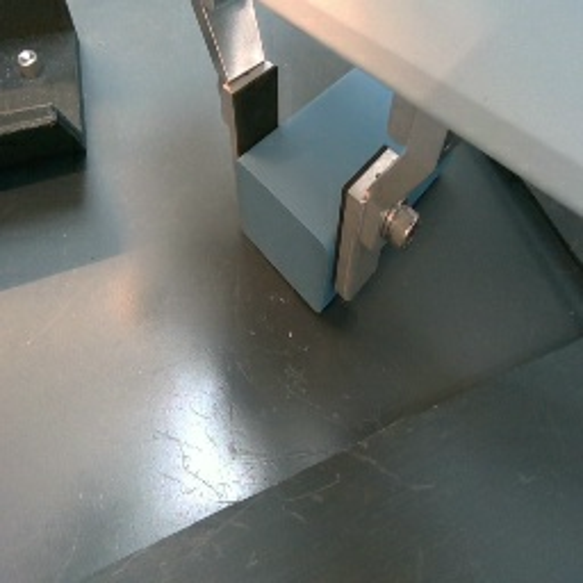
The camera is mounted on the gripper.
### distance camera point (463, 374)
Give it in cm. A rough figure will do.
14 centimeters

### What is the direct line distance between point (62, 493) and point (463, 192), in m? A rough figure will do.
0.20 meters

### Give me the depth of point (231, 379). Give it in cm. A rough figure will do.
14 centimeters

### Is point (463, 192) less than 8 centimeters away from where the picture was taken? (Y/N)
N

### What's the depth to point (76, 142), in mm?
166 millimeters

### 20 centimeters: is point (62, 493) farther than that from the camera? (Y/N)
N

